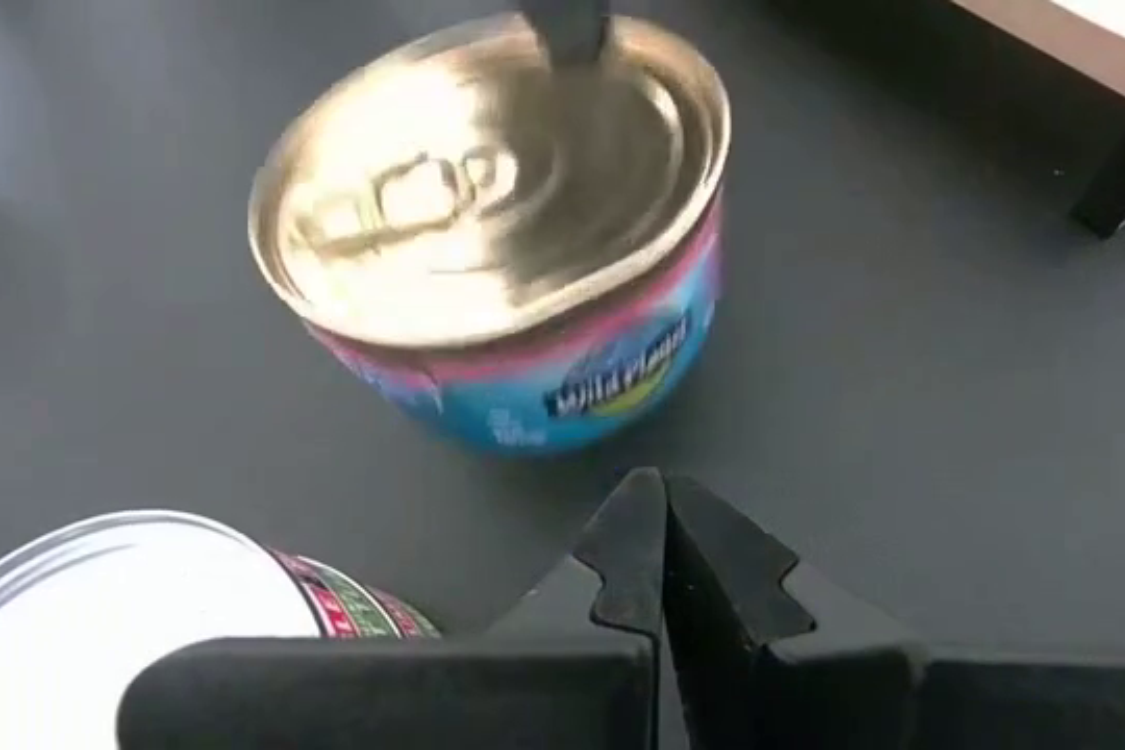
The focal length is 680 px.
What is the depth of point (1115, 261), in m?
0.171
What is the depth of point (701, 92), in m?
0.124
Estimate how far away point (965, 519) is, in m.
0.150
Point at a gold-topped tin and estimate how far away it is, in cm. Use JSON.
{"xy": [484, 184], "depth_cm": 12.8}
